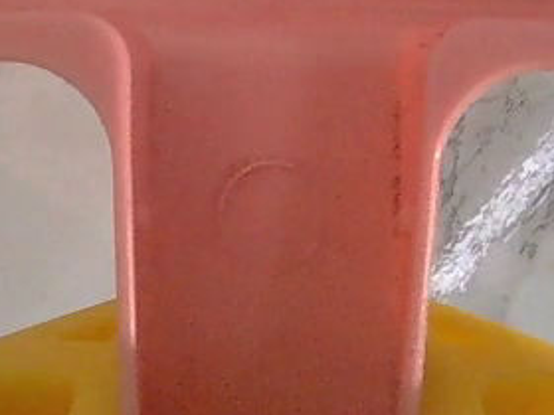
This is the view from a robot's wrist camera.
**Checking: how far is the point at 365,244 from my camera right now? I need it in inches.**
It's about 2.4 in away.

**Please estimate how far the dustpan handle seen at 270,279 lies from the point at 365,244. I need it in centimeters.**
Approximately 0.8 cm.

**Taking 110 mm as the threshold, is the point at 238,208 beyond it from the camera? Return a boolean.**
false

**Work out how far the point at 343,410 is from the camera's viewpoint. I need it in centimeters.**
6.7 cm or so.

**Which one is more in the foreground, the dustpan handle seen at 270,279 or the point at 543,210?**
The dustpan handle seen at 270,279, I think.

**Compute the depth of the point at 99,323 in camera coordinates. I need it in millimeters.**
80 mm.

